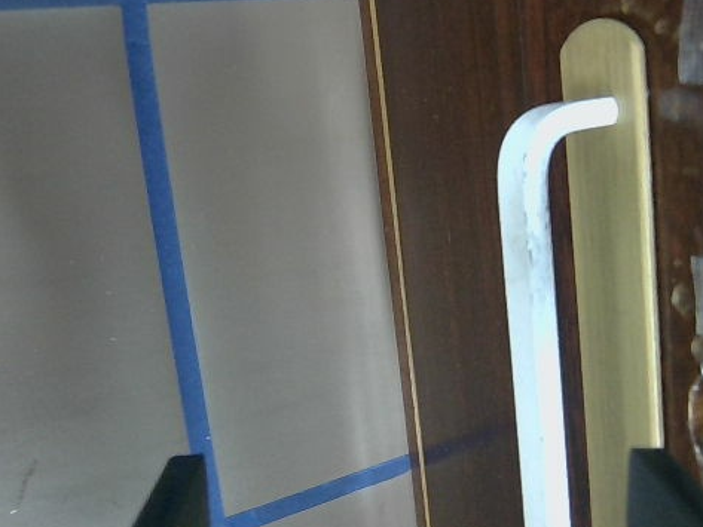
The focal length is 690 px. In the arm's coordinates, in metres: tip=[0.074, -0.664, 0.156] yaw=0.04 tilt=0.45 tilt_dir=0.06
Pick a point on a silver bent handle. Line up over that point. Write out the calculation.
Silver bent handle: at (531, 138)
Spot straight below the gripper: (231, 317)
Gap right in the image ~ 0.040 m
Gap up in the image ~ 0.075 m
Image right, in the arm's axes = (cos(yaw), sin(yaw)) = (cos(0.04), sin(0.04)) = (0.999, 0.040)
Image up, in the arm's axes = (-sin(yaw), cos(yaw)) = (-0.040, 0.999)
Move = gap right * image right + gap up * image up = 0.040 * (0.999, 0.040) + 0.075 * (-0.040, 0.999) = (0.037, 0.077) m
New position = tip + move = (0.074, -0.664) + (0.037, 0.077) = (0.111, -0.587) m
Length of the move = sqrt(0.037**2 + 0.077**2) = 0.085 m
Lined up before moving (within 0.02 m)? 0.085 >= 0.02, so no
